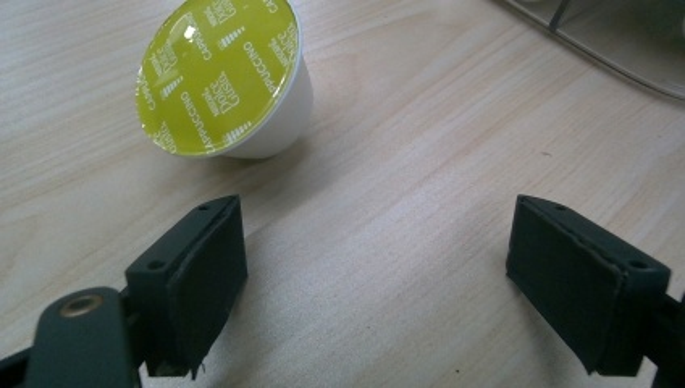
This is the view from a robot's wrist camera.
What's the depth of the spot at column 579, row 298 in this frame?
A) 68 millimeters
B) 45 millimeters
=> A)
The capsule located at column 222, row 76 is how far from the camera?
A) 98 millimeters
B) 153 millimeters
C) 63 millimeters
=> A)
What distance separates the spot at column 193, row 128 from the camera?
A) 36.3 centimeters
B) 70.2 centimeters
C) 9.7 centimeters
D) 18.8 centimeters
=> C)
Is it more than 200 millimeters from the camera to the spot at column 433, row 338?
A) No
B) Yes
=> A)
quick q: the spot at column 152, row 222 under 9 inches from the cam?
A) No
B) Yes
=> B)
